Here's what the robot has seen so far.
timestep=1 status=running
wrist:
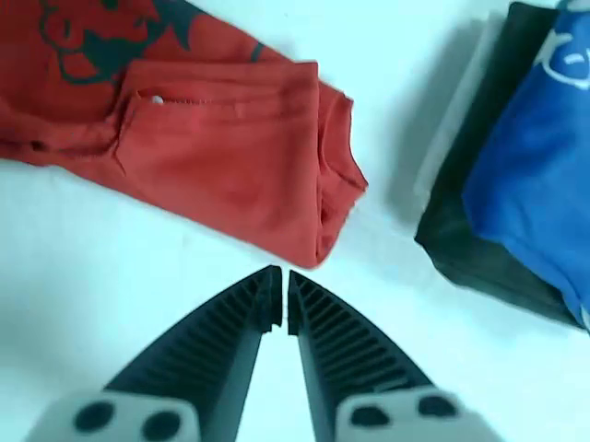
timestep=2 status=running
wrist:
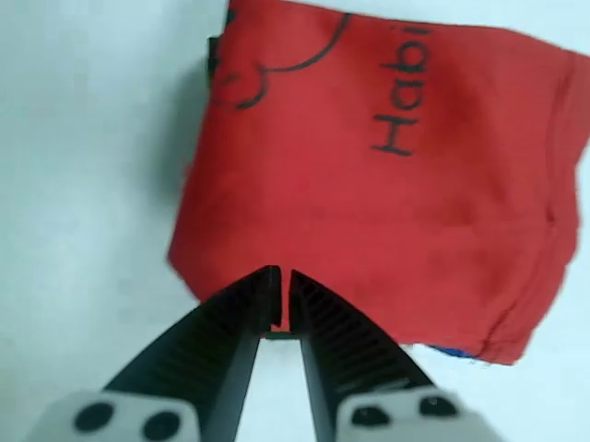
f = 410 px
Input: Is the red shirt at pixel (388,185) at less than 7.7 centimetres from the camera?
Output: no
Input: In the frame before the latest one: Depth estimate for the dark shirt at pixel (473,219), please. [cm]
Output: The dark shirt at pixel (473,219) sits about 18.9 centimetres away.
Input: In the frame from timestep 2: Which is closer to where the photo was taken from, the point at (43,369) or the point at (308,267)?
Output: The point at (308,267).
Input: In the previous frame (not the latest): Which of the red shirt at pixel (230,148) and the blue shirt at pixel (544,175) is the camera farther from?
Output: The red shirt is the farther one.
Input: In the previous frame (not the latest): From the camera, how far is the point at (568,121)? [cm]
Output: Close to 18.9 centimetres.
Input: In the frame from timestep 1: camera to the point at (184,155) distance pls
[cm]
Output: About 23.7 centimetres from the camera.
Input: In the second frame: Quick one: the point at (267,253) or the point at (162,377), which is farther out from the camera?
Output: The point at (267,253) is farther.
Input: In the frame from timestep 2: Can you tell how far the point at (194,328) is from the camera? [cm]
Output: The point at (194,328) sits about 10.3 centimetres away.
